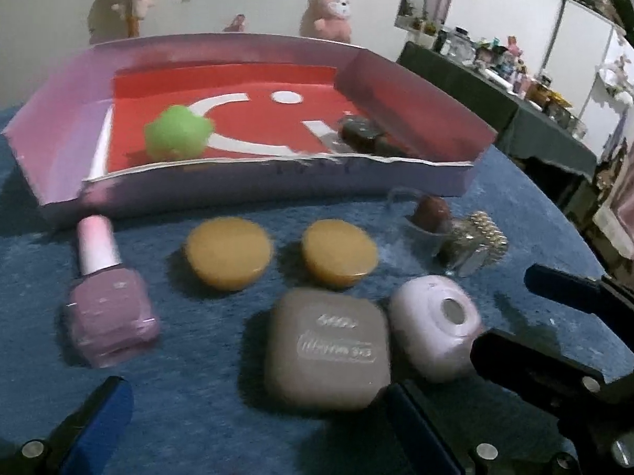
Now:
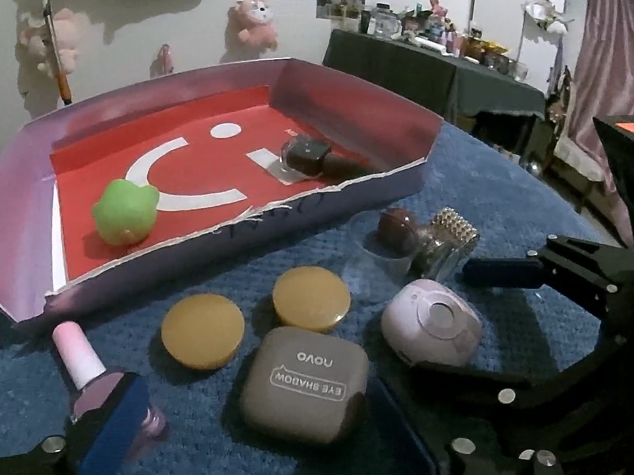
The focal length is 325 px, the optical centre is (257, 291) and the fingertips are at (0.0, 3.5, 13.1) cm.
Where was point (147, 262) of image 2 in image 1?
[192, 174]
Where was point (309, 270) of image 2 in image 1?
[343, 225]
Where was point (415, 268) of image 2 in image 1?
[442, 255]
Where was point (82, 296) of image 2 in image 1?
[118, 191]
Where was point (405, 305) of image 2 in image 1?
[420, 291]
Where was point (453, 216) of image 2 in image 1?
[487, 220]
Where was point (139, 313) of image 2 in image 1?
[166, 227]
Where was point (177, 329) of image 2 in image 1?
[201, 243]
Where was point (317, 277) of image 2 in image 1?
[349, 233]
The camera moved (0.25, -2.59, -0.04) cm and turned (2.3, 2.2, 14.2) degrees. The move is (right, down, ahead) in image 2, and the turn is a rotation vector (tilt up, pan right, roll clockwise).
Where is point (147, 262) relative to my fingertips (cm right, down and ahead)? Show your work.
Match in image 1: (192, 174)
Lens distortion: too large to triangulate
Depth by eye ≈ 14.6 cm
Right of the camera ≈ -5.2 cm
Down from the camera ≈ -1.3 cm
Offset = (right, down, depth) − fingertips = (-5.2, -1.3, 14.6) − (0.0, 3.5, 13.1) = (-5.2, -4.8, 1.5) cm
Between the fingers? no
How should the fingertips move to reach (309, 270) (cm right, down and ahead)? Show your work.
Match in image 1: (343, 225)
Lens distortion: too large to triangulate
Depth by eye ≈ 16.2 cm
Right of the camera = (x − centre x) × depth / focal length = (309 − 257) × 16.2 / 325 = 2.6 cm
Down from the camera = (y − centre y) × depth / focal length = (270 − 291) × 16.2 / 325 = -1.0 cm
Offset = (right, down, depth) − fingertips = (2.6, -1.0, 16.2) − (0.0, 3.5, 13.1) = (2.6, -4.5, 3.1) cm
Between the fingers? no
